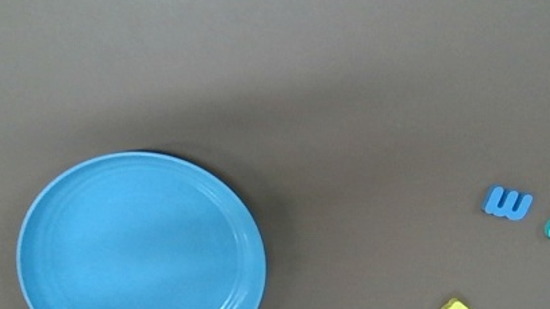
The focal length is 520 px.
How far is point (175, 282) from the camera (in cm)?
44.1
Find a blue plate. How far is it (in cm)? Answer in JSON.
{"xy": [143, 266], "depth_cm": 43.5}
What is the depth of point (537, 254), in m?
0.452
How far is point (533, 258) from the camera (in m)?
0.453
